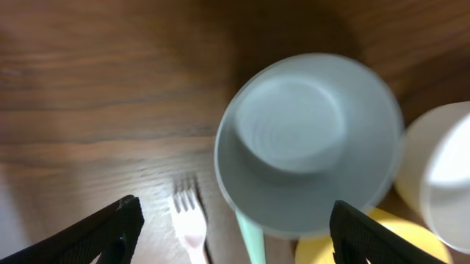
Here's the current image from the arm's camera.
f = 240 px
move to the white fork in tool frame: left by 3.8 cm / down by 8.0 cm / forward by 8.0 cm
